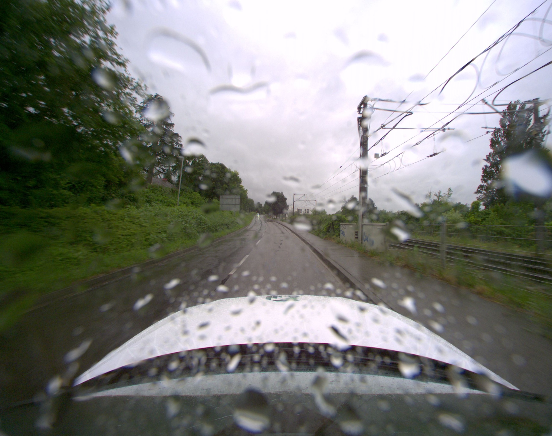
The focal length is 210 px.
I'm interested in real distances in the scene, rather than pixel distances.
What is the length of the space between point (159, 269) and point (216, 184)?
128 ft

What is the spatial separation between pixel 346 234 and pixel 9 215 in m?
12.0

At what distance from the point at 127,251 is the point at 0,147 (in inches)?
152

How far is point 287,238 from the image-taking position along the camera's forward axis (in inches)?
588

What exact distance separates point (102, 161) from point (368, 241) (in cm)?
942

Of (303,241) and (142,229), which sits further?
(303,241)

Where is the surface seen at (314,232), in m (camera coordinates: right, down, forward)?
(2.88, 1.31, 17.27)

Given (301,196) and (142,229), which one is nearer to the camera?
(142,229)

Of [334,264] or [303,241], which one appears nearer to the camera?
[334,264]

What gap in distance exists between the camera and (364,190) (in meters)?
9.50

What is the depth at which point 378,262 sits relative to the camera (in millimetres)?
6276

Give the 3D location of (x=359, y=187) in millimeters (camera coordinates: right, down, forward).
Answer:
(3697, -1351, 9565)

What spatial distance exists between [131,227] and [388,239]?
34.4 feet

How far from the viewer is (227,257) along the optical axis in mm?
8324

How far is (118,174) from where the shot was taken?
7.18 meters

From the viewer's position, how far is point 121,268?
6.00 metres

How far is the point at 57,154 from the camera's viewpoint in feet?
18.3

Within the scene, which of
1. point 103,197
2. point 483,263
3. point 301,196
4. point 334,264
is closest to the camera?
point 483,263

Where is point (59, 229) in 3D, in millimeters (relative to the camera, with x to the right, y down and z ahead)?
(-7013, 408, 6572)

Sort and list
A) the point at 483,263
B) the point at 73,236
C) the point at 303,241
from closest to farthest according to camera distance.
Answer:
the point at 483,263 → the point at 73,236 → the point at 303,241

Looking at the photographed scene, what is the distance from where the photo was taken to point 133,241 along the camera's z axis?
8.02 metres

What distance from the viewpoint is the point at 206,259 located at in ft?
25.9

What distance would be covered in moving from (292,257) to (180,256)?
16.1ft
